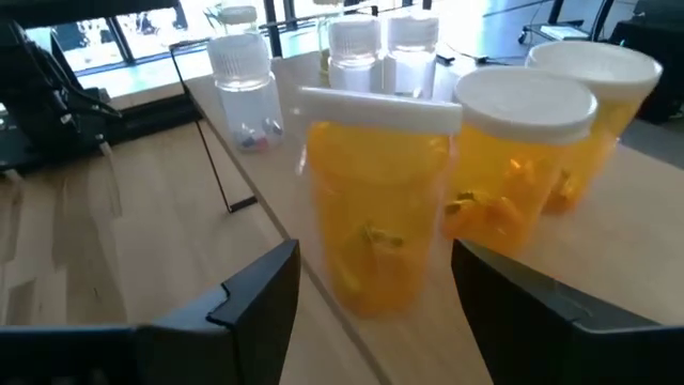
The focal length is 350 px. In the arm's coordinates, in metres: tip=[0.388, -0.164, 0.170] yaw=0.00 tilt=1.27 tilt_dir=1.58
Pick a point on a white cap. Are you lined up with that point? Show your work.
White cap: at (528, 106)
Where the gripper would land, going straight down: (382, 251)
Error right in the image ≈ 0.048 m
Error up in the image ≈ 0.029 m
Image right, in the arm's axes = (cos(yaw), sin(yaw)) = (cos(0.00), sin(0.00)) = (1.000, 0.000)
Image up, in the arm's axes = (-sin(yaw), cos(yaw)) = (0.000, 1.000)
Move = error right × image right + error up × image up = 0.048 × (1.000, 0.000) + 0.029 × (0.000, 1.000) = (0.048, 0.029) m
Target = tip + move = (0.388, -0.164) + (0.048, 0.029) = (0.436, -0.135) m
Distance to move = √(0.048² + 0.029²) = 0.056 m
Lined up (within 0.02 m)? 0.056 ≥ 0.02, so no
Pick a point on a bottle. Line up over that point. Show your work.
Bottle: at (414, 28)
Where the gripper would land, going straight down: (382, 251)
Error right in the image ≈ 0.030 m
Error up in the image ≈ 0.151 m
Image right, in the arm's axes = (cos(yaw), sin(yaw)) = (cos(0.00), sin(0.00)) = (1.000, 0.000)
Image up, in the arm's axes = (-sin(yaw), cos(yaw)) = (0.000, 1.000)
Move = error right × image right + error up × image up = 0.030 × (1.000, 0.000) + 0.151 × (0.000, 1.000) = (0.030, 0.151) m
Target = tip + move = (0.388, -0.164) + (0.030, 0.151) = (0.418, -0.013) m
Distance to move = √(0.030² + 0.151²) = 0.154 m
Lined up before moving (within 0.02 m)? 0.154 ≥ 0.02, so no
